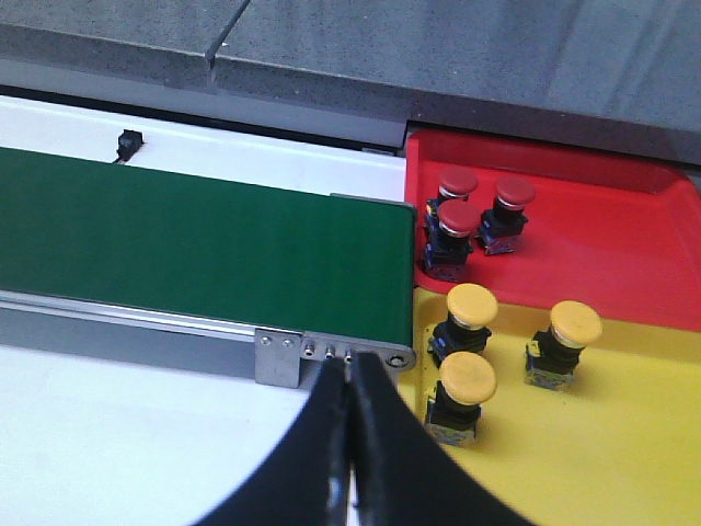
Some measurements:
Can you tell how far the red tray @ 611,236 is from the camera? About 22.7 in
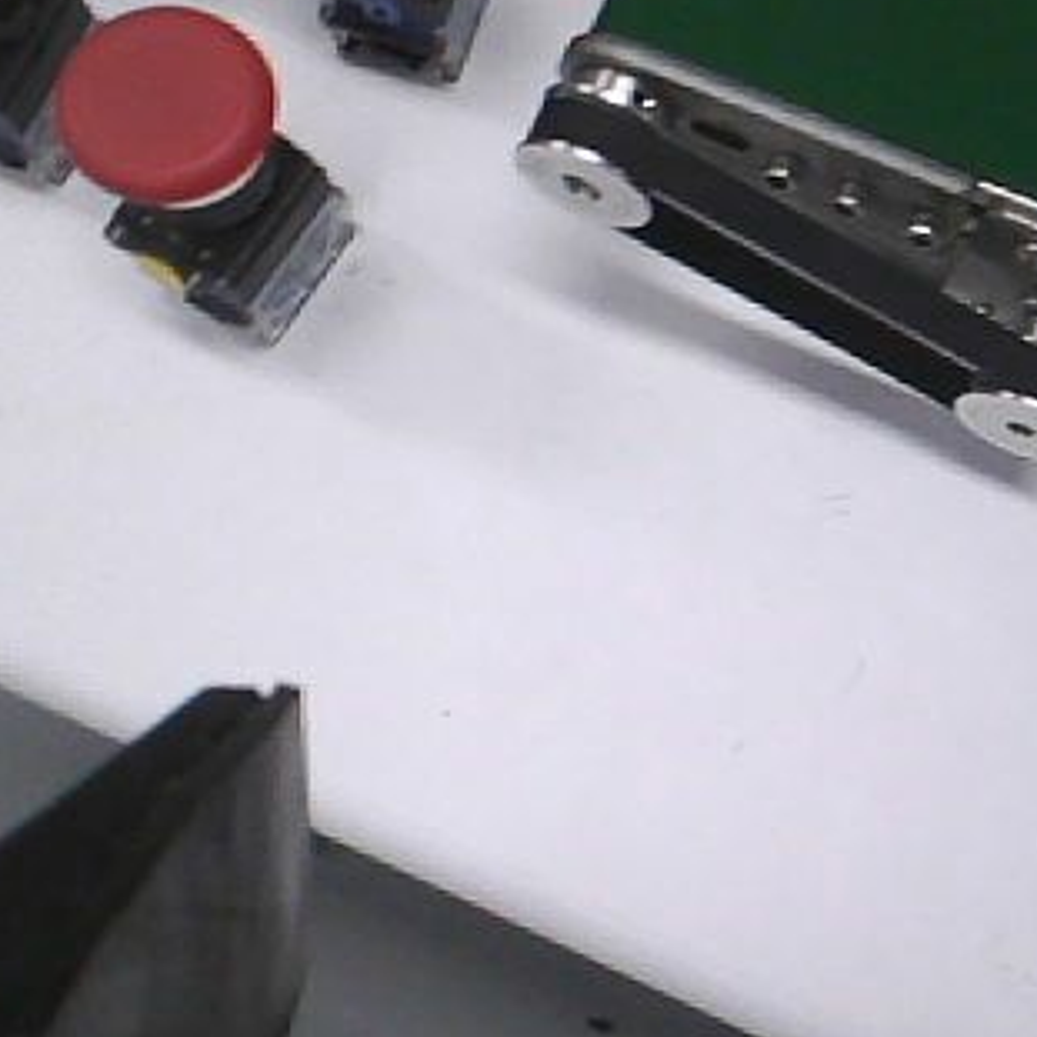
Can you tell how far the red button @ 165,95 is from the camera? About 11.4 in
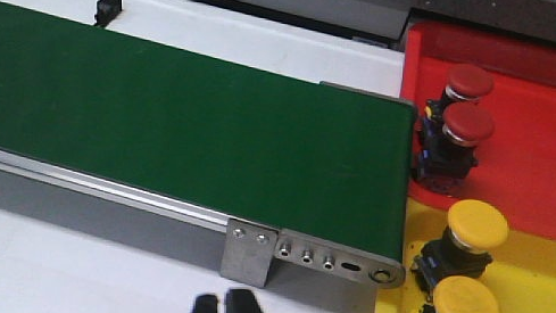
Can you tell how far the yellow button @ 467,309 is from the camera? About 12.5 in
